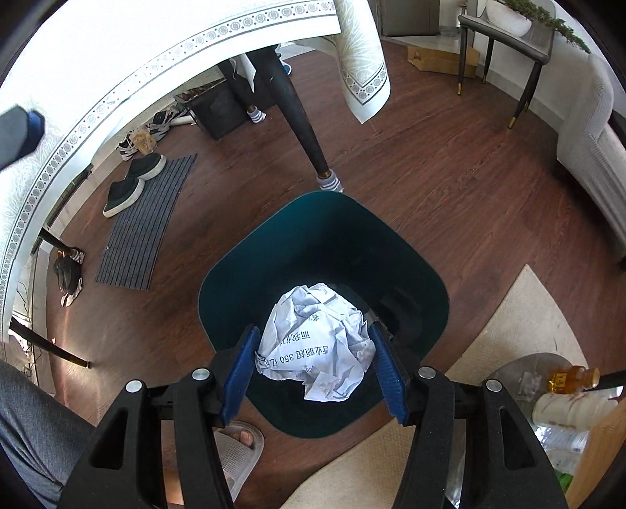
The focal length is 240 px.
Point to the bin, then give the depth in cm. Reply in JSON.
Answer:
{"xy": [324, 239], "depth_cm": 36.0}

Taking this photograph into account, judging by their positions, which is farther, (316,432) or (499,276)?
(499,276)

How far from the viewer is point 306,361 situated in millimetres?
100

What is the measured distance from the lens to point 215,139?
82.6 centimetres

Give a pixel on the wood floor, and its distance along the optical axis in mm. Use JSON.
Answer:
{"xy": [430, 165], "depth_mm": 616}

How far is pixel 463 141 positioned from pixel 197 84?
96.5 cm

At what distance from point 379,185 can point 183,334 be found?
0.652m

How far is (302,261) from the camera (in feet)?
1.267

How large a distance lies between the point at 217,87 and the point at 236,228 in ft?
1.783

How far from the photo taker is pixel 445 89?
31.17 inches

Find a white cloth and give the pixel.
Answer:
[117, 58]

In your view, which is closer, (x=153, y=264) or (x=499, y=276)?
(x=499, y=276)

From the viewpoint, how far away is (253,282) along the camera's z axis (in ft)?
1.104

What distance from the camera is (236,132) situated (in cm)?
82.8

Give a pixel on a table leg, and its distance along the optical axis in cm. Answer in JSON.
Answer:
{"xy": [301, 129], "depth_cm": 41.0}

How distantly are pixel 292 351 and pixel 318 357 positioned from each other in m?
0.012

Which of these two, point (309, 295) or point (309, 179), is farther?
point (309, 179)

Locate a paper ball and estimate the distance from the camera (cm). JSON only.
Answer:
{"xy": [316, 344], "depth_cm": 10.0}

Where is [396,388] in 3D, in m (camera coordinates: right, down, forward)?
(0.029, 0.043, 0.071)

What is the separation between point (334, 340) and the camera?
101 millimetres

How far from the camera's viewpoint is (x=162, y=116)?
0.928 meters

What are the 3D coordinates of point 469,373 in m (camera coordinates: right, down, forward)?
(0.337, 0.235, 0.395)

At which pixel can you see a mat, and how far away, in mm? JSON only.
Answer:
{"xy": [145, 222], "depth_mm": 722}
